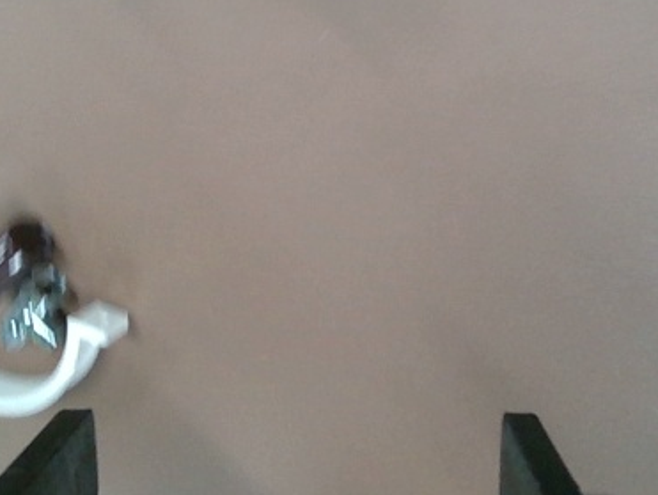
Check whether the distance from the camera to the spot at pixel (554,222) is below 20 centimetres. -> nope
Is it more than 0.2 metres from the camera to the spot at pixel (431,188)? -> yep
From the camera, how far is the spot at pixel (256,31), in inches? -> 12.9 inches
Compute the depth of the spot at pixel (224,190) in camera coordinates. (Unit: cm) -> 36.8 centimetres
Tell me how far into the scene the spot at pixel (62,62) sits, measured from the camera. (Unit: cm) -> 36.8 centimetres
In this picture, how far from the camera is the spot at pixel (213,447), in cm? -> 44.0 centimetres
